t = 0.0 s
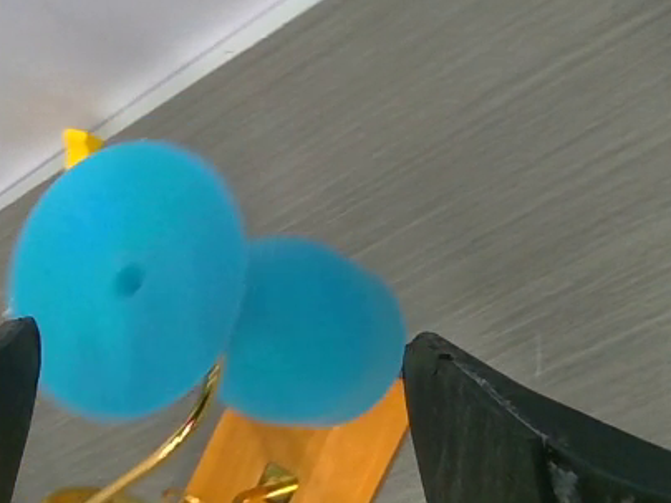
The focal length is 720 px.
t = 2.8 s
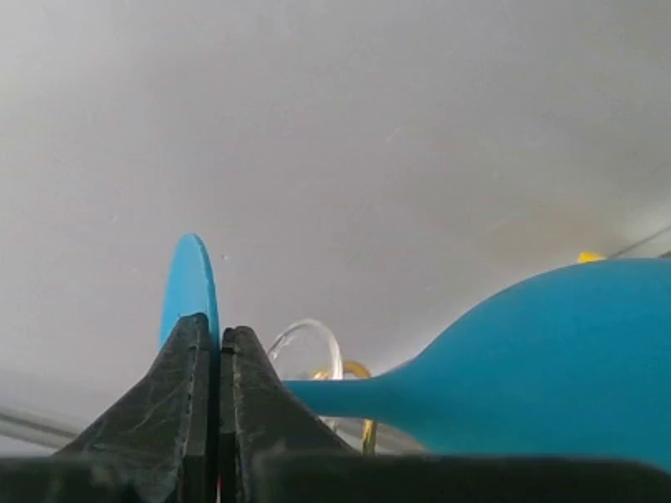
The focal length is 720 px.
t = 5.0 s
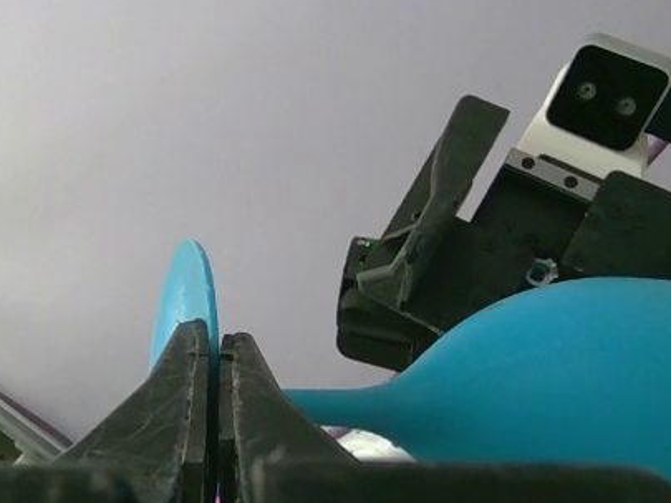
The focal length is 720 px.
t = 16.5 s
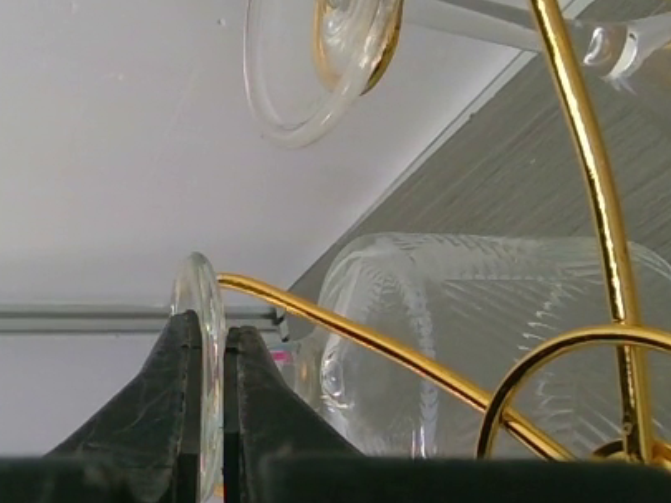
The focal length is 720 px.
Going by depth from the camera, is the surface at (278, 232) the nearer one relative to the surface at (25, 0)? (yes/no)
no
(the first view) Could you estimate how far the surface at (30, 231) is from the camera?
8.0 inches
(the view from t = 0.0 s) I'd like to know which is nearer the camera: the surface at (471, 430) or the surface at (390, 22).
the surface at (471, 430)
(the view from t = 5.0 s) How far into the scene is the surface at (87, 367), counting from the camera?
32.1 inches
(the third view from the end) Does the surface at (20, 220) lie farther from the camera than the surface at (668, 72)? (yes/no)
yes
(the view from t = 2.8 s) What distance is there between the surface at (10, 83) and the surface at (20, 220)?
6.0 inches
